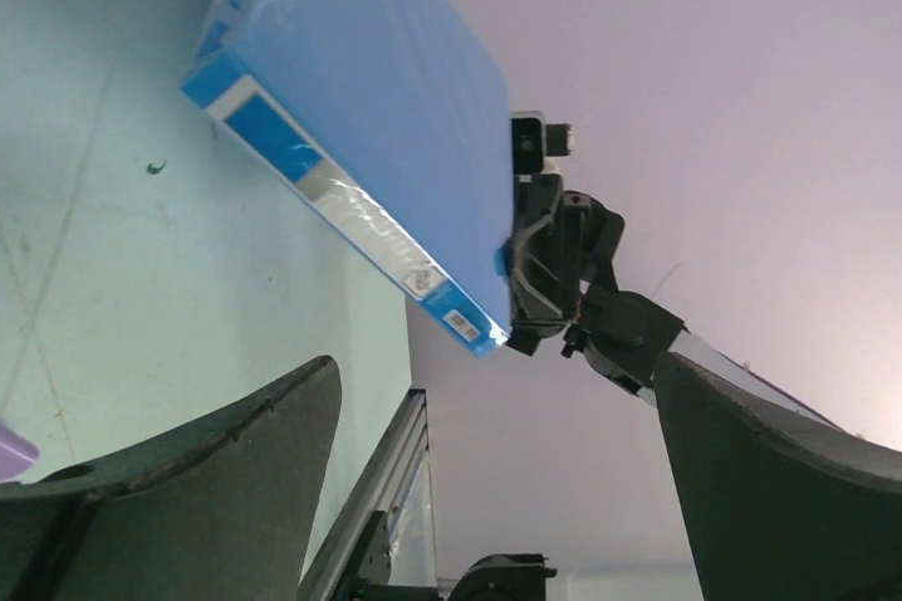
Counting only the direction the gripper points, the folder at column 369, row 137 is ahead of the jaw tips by 9.0 cm.
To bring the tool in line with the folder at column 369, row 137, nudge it left.
